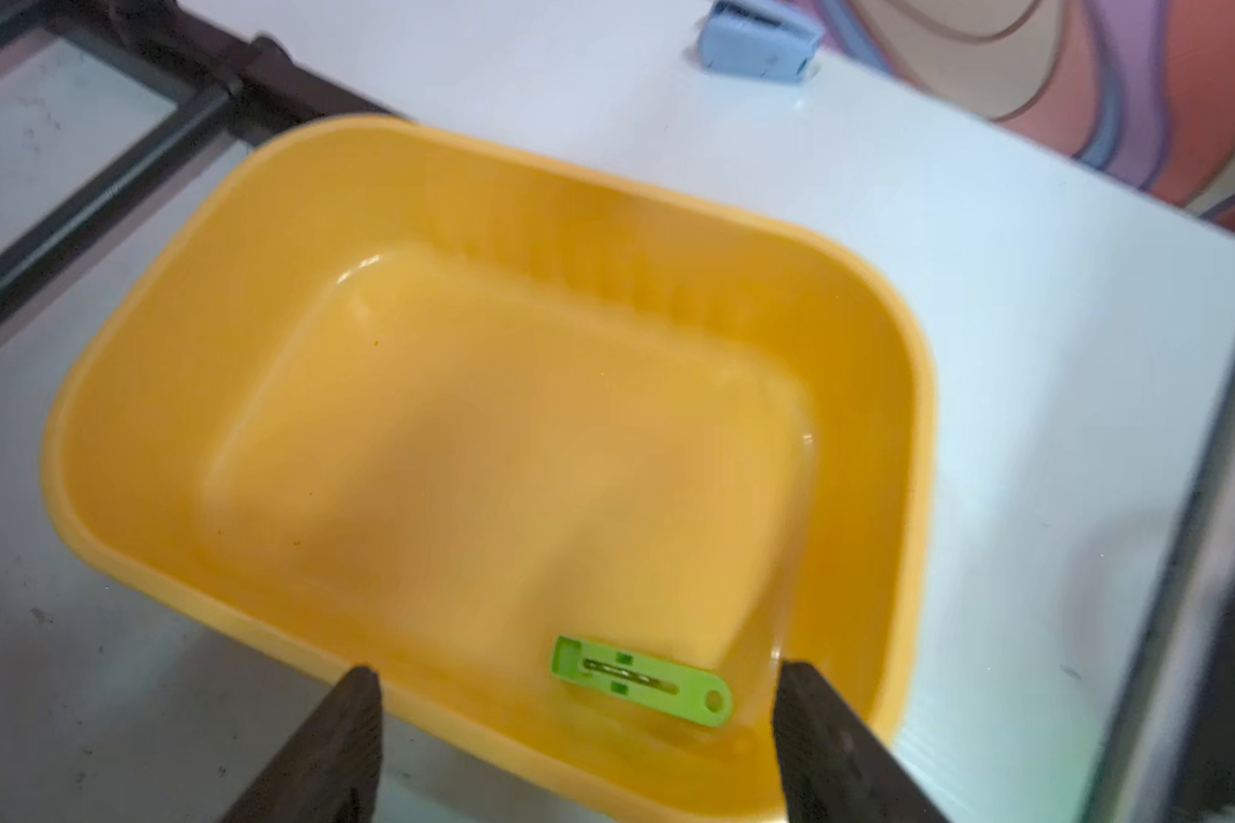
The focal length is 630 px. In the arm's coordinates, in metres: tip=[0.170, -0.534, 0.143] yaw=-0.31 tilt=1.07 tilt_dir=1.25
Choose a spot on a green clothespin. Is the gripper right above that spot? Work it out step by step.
Green clothespin: at (640, 680)
Where the gripper would land: (576, 739)
Gap right in the image ≈ 0.019 m
Gap up in the image ≈ 0.017 m
Image right, in the arm's axes = (cos(yaw), sin(yaw)) = (cos(-0.31), sin(-0.31)) = (0.952, -0.305)
Image up, in the arm's axes = (-sin(yaw), cos(yaw)) = (0.305, 0.952)
Move = gap right × image right + gap up × image up = 0.019 × (0.952, -0.305) + 0.017 × (0.305, 0.952) = (0.023, 0.010) m
Target = tip + move = (0.170, -0.534) + (0.023, 0.010) = (0.193, -0.524) m
Distance to move = √(0.023² + 0.010²) = 0.025 m
Lined up (within 0.02 m)? 0.025 ≥ 0.02, so no
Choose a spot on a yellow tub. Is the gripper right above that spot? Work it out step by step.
Yellow tub: at (134, 419)
Where the gripper would land: (576, 739)
Gap right in the image ≈ -0.139 m
Gap up in the image ≈ 0.084 m
Image right, in the arm's axes = (cos(yaw), sin(yaw)) = (cos(-0.31), sin(-0.31)) = (0.952, -0.305)
Image up, in the arm's axes = (-sin(yaw), cos(yaw)) = (0.305, 0.952)
Move = gap right × image right + gap up × image up = -0.139 × (0.952, -0.305) + 0.084 × (0.305, 0.952) = (-0.107, 0.122) m
Target = tip + move = (0.170, -0.534) + (-0.107, 0.122) = (0.063, -0.412) m
Distance to move = √((-0.107)² + 0.122²) = 0.162 m
Lined up (within 0.02 m)? 0.162 ≥ 0.02, so no
